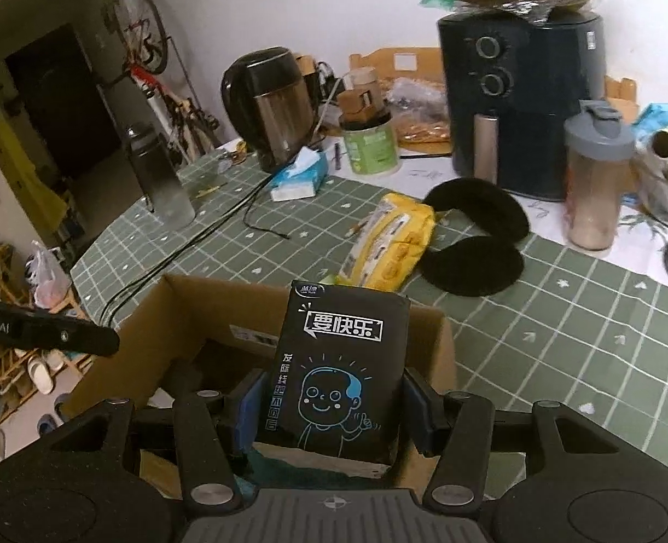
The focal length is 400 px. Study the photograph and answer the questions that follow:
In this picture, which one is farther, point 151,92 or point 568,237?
point 151,92

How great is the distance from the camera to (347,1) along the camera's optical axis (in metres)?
1.042

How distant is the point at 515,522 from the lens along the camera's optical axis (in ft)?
0.151

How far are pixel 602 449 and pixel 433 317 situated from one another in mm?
178

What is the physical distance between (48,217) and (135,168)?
7.390 ft

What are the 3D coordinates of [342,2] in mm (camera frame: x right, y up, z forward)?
(27, 817, 1056)

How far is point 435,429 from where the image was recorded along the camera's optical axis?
3.61 inches

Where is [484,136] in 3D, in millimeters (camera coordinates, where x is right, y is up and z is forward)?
(204, 184, 511)

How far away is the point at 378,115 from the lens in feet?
2.263

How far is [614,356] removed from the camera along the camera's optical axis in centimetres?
35.1

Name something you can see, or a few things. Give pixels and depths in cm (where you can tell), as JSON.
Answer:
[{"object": "black tissue pack", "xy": [340, 370], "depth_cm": 12.8}, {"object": "green tub", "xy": [372, 145], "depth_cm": 70.8}, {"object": "kettle", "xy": [273, 107], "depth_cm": 79.1}, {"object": "tissue box", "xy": [300, 177], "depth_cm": 74.7}, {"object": "shaker bottle", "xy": [596, 183], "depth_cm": 39.8}, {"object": "water bottle", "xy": [158, 177]}]

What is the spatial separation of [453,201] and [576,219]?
6.40 inches

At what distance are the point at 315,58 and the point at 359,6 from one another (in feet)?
1.004

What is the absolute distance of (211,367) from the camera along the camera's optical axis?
379 mm

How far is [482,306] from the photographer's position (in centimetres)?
45.4

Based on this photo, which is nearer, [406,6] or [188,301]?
[188,301]

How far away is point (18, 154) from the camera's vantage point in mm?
2062

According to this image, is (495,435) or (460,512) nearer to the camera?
(460,512)
